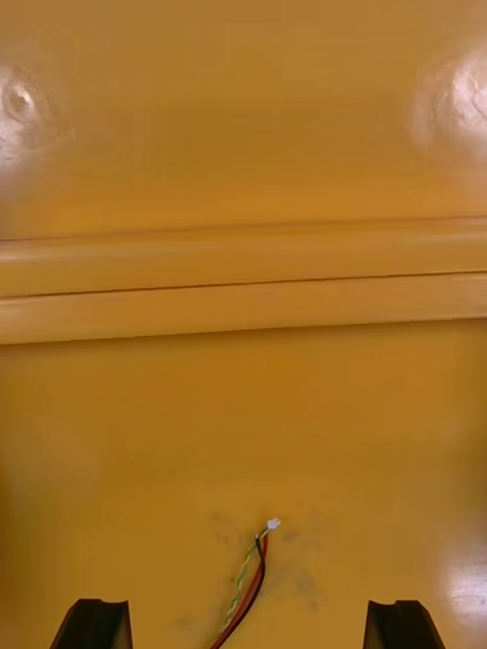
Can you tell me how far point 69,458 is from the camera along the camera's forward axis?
0.246m

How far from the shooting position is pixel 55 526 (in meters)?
0.251

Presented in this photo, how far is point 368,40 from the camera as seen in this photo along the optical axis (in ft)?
0.729

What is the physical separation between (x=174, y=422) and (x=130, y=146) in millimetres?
123

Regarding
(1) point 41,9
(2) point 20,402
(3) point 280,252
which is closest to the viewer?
(3) point 280,252

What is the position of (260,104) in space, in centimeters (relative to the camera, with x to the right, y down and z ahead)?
(0.7, -9.2, 22.5)

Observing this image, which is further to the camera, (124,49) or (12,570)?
(12,570)

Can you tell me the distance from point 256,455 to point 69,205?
141mm

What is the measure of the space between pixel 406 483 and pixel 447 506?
0.083 ft

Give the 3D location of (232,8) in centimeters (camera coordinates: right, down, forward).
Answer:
(-0.4, -12.7, 21.9)

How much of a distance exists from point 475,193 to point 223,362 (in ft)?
0.442

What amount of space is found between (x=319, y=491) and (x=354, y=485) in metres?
0.018

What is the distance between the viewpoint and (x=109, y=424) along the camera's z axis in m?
0.244

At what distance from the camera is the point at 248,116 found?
0.739 ft

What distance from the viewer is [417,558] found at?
25.8cm

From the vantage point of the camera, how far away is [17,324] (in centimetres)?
17.3

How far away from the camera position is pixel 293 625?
0.262 meters

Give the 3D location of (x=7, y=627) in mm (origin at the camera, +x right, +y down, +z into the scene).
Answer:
(-122, 156, 259)

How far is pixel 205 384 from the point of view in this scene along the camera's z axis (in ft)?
0.794

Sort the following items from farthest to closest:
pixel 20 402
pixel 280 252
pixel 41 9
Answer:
pixel 20 402 → pixel 41 9 → pixel 280 252

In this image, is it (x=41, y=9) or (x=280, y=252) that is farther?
(x=41, y=9)

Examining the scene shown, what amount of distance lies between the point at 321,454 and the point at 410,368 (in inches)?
2.31

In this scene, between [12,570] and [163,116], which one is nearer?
[163,116]
